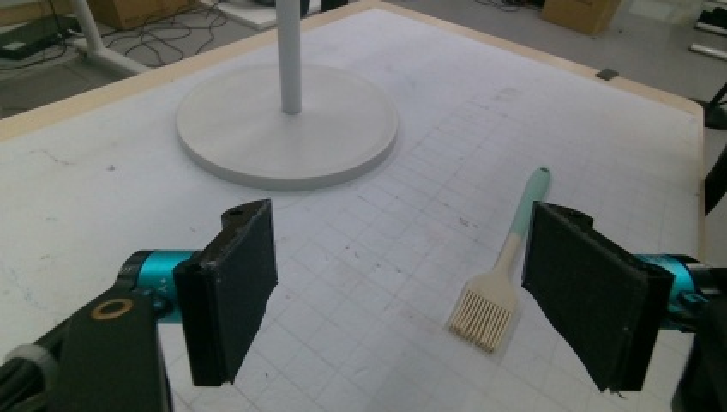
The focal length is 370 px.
The camera sees the brush at <501, 275> at a depth of 25.6cm.
Looking at the spot at pixel <244, 309> and the spot at pixel <590, 16>, the camera sits closer to the spot at pixel <244, 309>.
In the depth comparison of the spot at pixel <268, 84> and the spot at pixel <345, 201>, the closer one is the spot at pixel <345, 201>.
The spot at pixel <460, 212> has a depth from the camera of 29.9cm.
Between the spot at pixel <614, 232> and the spot at pixel <465, 54>, the one closer to the camera is the spot at pixel <614, 232>.
A string stretched from the brush at <501, 275> to the spot at pixel <345, 201> would measure 12.7cm.
The real-world distance between the spot at pixel <460, 212> and the spot at pixel <244, 309> is approximately 24.4cm.
